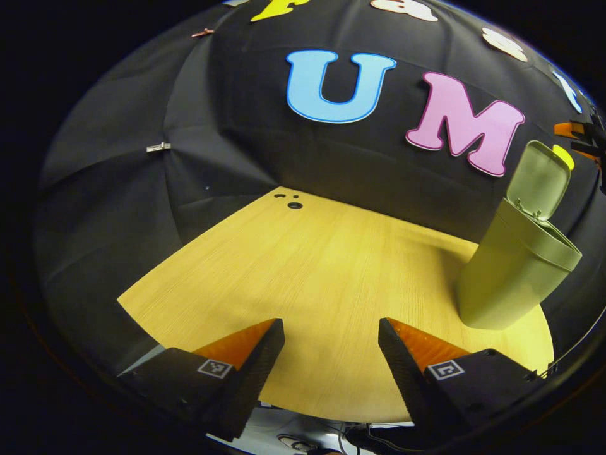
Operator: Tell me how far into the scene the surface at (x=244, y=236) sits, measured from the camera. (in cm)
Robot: 53.6 centimetres
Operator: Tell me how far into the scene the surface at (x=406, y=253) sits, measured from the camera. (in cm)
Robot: 54.8 centimetres
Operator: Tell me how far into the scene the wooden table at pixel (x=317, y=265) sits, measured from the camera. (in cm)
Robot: 46.8 centimetres
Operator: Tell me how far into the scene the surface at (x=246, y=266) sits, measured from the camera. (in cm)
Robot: 43.7 centimetres
